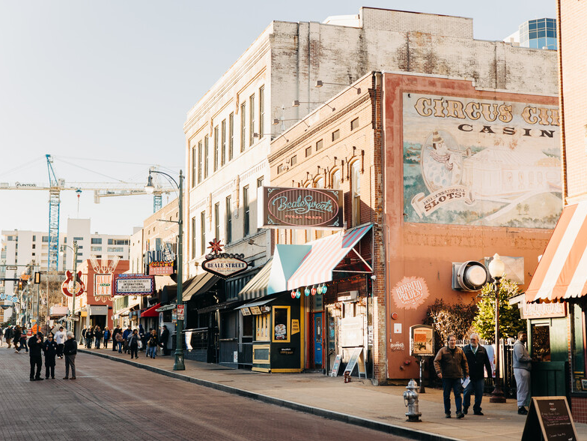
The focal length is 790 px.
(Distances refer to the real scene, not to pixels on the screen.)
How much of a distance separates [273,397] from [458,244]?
8.38 meters

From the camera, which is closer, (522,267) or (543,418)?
(543,418)

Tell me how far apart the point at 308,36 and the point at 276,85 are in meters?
2.84

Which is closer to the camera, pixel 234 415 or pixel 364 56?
pixel 234 415

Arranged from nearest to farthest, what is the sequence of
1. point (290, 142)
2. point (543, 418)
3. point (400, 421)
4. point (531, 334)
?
1. point (543, 418)
2. point (400, 421)
3. point (531, 334)
4. point (290, 142)

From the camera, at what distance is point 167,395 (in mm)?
21444

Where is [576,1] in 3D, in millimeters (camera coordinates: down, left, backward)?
(-4627, -5971, -16751)

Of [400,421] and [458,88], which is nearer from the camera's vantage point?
[400,421]

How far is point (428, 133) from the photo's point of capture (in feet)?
81.7

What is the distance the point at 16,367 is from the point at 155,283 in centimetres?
1956

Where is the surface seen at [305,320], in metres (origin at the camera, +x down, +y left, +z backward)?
(3.82, -0.47, -30.31)

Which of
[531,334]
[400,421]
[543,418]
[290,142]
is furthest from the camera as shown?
[290,142]

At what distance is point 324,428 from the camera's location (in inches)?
587

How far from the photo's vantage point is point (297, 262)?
91.2 feet

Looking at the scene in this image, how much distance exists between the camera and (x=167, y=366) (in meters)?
34.9

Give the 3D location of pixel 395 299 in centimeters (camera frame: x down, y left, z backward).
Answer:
(239, -310, -2401)

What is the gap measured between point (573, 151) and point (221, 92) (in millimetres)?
26871

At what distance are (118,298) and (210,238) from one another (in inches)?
1301

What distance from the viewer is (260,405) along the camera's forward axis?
63.7ft

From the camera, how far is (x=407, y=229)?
24479 mm

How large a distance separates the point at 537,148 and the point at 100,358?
29394 mm

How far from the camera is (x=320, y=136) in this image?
93.8ft

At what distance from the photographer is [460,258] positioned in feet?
81.8
